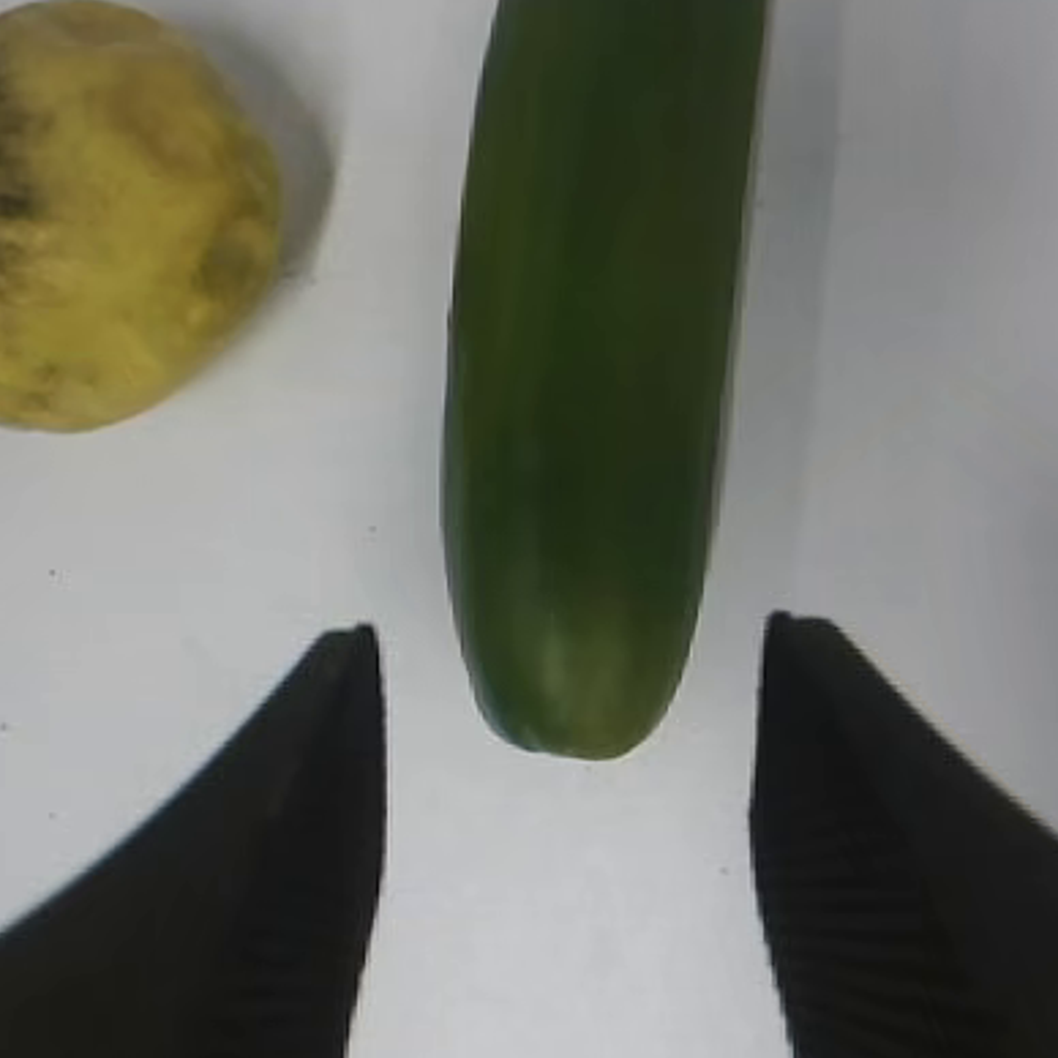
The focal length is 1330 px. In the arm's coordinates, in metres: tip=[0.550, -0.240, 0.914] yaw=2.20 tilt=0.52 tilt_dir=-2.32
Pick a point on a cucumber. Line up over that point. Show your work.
Cucumber: pixel (598, 279)
Spot straight below the gripper: (615, 643)
Gap right in the picture ≈ -0.002 m
Gap up in the picture ≈ 0.056 m
Picture right, in the arm's axes = (cos(yaw), sin(yaw)) = (cos(2.20), sin(2.20)) = (-0.589, 0.808)
Picture up, in the arm's axes = (-sin(yaw), cos(yaw)) = (-0.808, -0.589)
Move = gap right × picture right + gap up × picture up = -0.002 × (-0.589, 0.808) + 0.056 × (-0.808, -0.589) = (-0.044, -0.035) m
New position = tip + move = (0.550, -0.240) + (-0.044, -0.035) = (0.506, -0.275) m
Length of the move = √((-0.044)² + (-0.035)²) = 0.056 m
Already lined up (within 0.02 m)? 0.056 ≥ 0.02, so no
